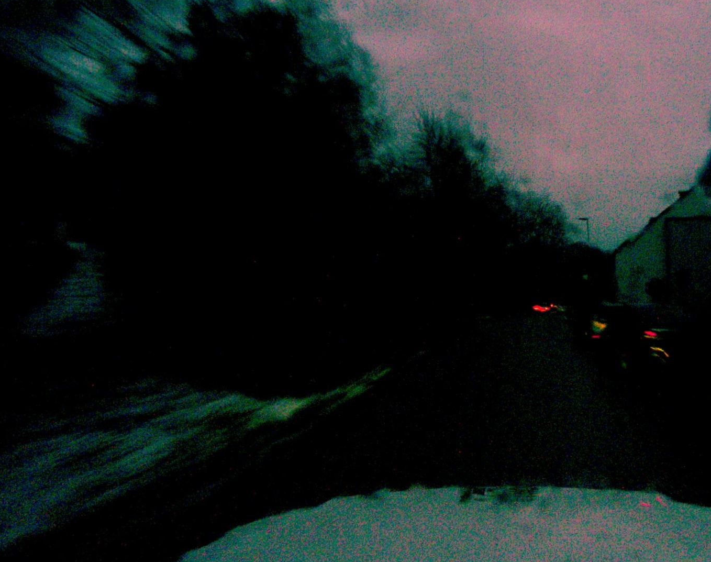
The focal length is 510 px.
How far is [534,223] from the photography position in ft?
82.1

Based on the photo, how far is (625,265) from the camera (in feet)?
120

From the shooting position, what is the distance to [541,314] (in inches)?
2467

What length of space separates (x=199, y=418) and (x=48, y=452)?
1300 mm

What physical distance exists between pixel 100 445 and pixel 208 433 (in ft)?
2.95

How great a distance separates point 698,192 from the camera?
34489mm

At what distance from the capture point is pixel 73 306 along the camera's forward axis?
1430 centimetres

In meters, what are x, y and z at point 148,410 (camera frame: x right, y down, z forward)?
(-2.23, 1.45, 6.51)

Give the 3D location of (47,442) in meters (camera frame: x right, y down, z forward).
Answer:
(-2.77, 1.50, 5.65)

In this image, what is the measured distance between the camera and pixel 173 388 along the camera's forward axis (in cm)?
756

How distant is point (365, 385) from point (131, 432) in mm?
4095

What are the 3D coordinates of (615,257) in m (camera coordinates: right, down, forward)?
(20.57, -1.95, 37.15)

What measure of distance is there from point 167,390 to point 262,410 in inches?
57.3

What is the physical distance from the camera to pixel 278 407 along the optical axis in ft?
23.1

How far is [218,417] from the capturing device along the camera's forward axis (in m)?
6.20

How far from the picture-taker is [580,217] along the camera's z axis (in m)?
35.1

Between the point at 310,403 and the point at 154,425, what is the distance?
200cm

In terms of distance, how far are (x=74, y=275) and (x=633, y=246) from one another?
116 ft
